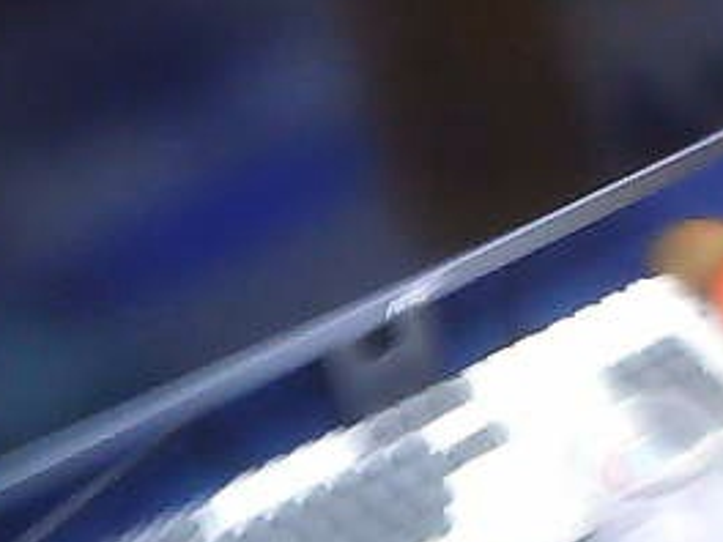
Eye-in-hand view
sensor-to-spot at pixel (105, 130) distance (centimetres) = 53
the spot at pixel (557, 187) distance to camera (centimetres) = 63
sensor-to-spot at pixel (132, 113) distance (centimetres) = 53
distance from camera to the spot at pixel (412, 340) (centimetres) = 75
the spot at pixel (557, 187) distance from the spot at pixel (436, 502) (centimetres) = 19
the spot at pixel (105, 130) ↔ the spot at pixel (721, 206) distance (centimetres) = 47
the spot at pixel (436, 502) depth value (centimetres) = 68
